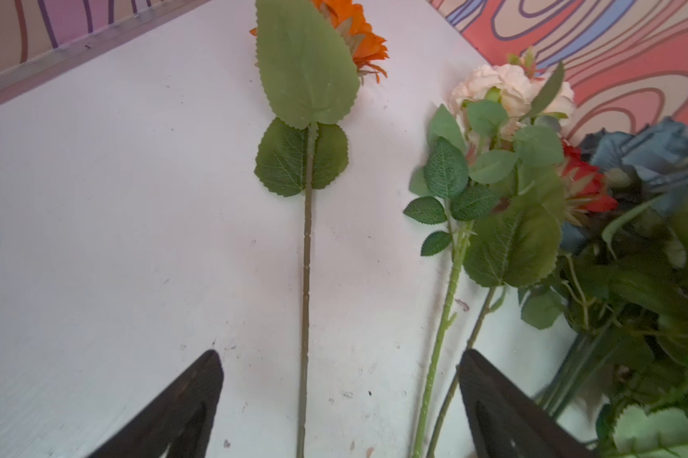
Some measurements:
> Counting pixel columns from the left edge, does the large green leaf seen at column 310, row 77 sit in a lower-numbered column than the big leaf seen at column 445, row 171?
yes
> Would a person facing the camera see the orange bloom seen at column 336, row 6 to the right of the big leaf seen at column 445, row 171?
yes
